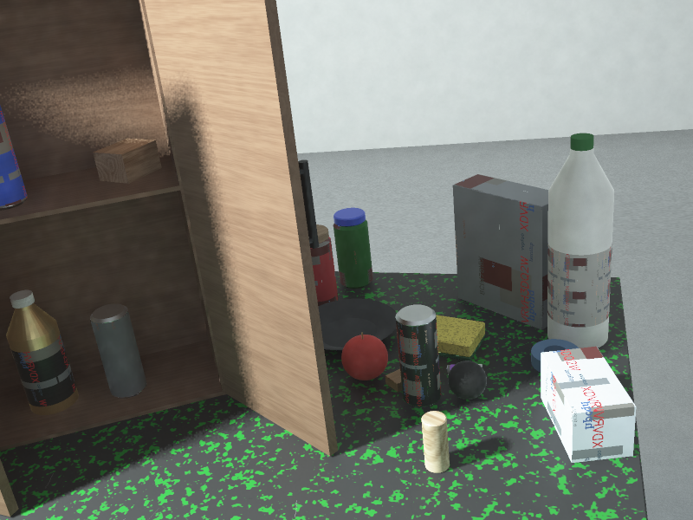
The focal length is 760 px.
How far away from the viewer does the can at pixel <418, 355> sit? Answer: approximately 99.7 centimetres
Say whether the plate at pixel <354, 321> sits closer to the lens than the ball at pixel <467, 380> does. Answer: nope
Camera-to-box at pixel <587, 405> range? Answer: approximately 88.5 centimetres
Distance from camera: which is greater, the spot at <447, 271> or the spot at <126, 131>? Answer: the spot at <447, 271>
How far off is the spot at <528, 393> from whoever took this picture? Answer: approximately 103.8 centimetres
